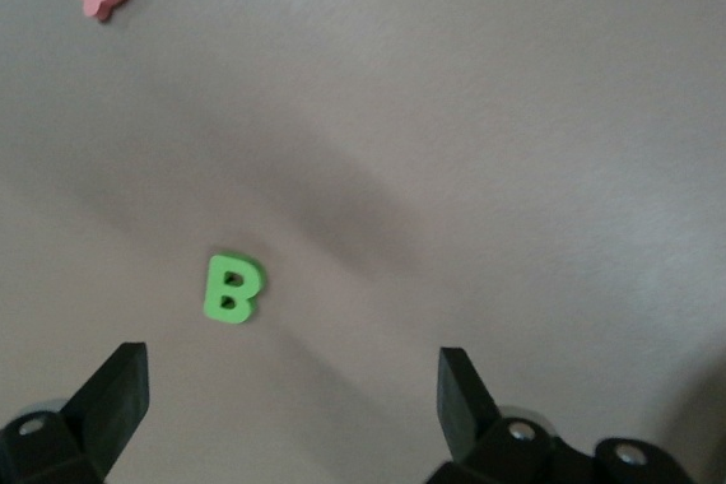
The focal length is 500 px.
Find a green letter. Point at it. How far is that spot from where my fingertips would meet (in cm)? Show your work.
Where the fingertips would meet: pixel (293, 370), depth ≈ 16.4 cm
Green letter: pixel (234, 274), depth ≈ 23.1 cm
Forward = object depth - fingertip depth = 23.1 - 16.4 = 6.7 cm
Right of the fingertips ≈ -3.2 cm
Down from the fingertips ≈ -2.0 cm
Distance = √(forward² + right² + down²) = √(6.7² + (-3.2)² + (-2.0)²) = 7.7 cm
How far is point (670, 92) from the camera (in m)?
0.19
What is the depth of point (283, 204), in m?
0.22
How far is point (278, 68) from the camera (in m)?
0.21
